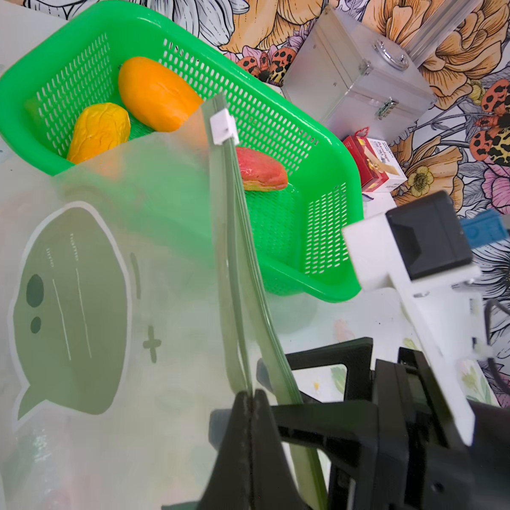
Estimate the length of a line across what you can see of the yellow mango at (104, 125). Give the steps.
True span ≈ 7.2 cm
Edge pixels: (71, 141), (128, 114)
Apparent span = √((128 - 71)² + (141 - 114)²) = 63 px
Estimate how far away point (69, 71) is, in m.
0.282
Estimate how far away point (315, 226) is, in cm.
43.9
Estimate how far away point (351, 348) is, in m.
0.193
